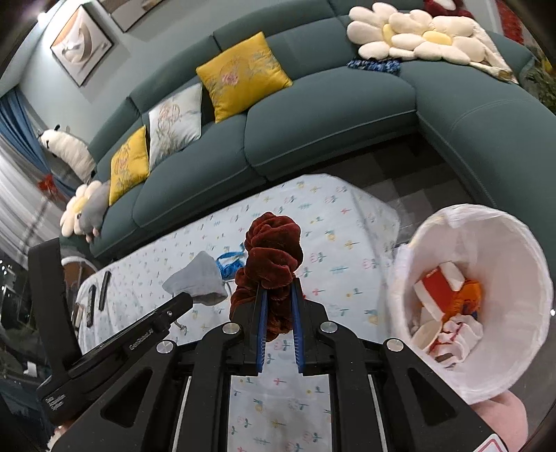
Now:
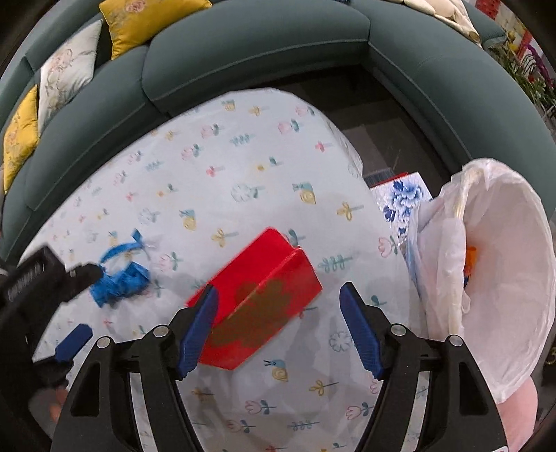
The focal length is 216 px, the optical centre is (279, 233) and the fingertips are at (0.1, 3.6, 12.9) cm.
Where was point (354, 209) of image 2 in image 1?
[354, 243]
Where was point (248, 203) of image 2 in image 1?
[302, 239]
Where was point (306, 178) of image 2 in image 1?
[333, 227]
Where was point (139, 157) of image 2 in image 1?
[247, 209]
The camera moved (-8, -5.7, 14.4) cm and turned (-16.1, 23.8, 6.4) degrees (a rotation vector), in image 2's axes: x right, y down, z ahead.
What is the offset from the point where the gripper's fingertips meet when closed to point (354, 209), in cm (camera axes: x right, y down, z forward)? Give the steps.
Same point in image 1: (354, 243)
Lens distortion: small
Without the rotation = (354, 243) rotated by (16.1, -23.8, -6.4) degrees = (259, 178)
Disparity in x = 259 - 354 = -95 px
Pixels from centre = 259 - 279 = -20 px
Depth = (focal length * move right - pixels from centre * move ahead) / disparity = (216 * (-8) - (-20) * 14.4) / (-95) = (-1728 - (-288)) / (-95) = -1440 / (-95) = 15.2 cm
Right of the camera: about 5.6 cm
Down from the camera: about -1.8 cm
Offset = (right, down, depth) - fingertips = (5.6, -1.8, 15.2) - (0.1, 3.6, 12.9) = (5.5, -5.4, 2.3) cm
Between the fingers? no
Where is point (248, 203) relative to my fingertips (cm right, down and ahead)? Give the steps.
Same point in image 1: (302, 239)
Lens distortion: small
Without the rotation = (302, 239) rotated by (16.1, -23.8, -6.4) degrees = (206, 178)
Disparity in x = 206 - 248 = -42 px
Pixels from centre = 206 - 279 = -73 px
Depth = (focal length * move right - pixels from centre * move ahead) / disparity = (216 * (-8) - (-73) * 14.4) / (-42) = (-1728 - (-1051.2)) / (-42) = -676.8 / (-42) = 16.1 cm
Right of the camera = (x - centre x) * depth / focal length = (248 - 279) * 16.1 / 216 = -2.3 cm
Down from the camera = (y - centre y) * depth / focal length = (203 - 233) * 16.1 / 216 = -2.2 cm
Offset = (right, down, depth) - fingertips = (-2.3, -2.2, 16.1) - (0.1, 3.6, 12.9) = (-2.4, -5.8, 3.2) cm
Between the fingers? no
